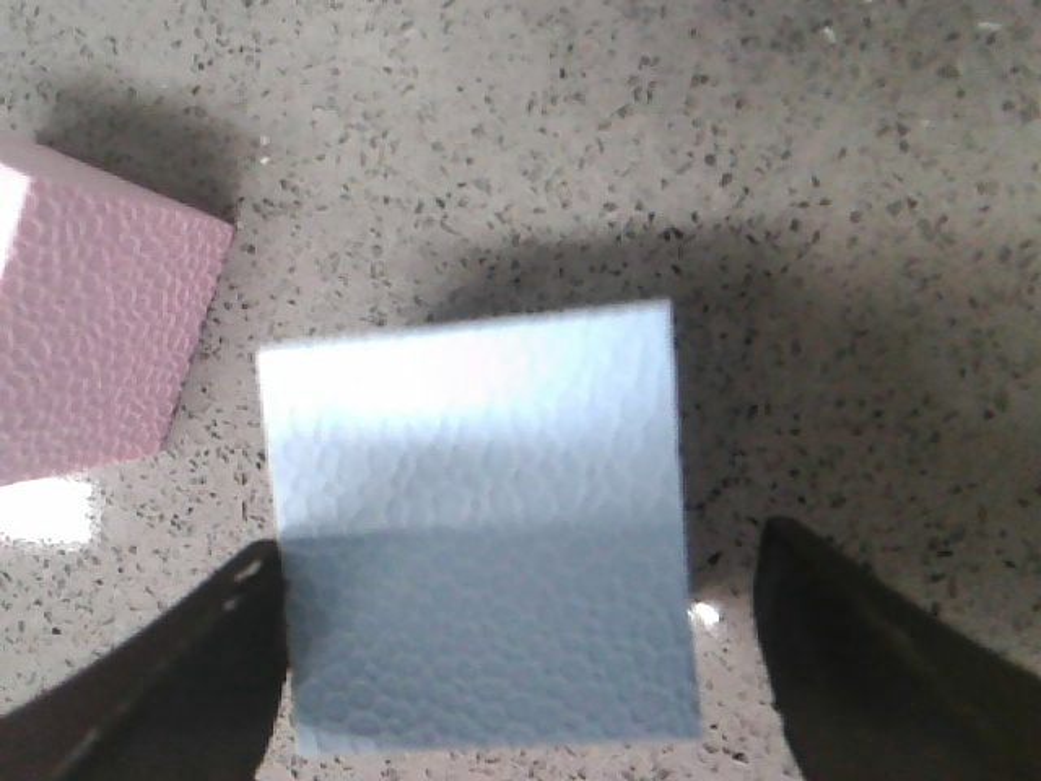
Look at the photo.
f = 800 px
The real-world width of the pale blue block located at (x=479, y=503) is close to 0.06 m.
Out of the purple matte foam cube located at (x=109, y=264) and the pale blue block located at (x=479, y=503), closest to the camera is the pale blue block.
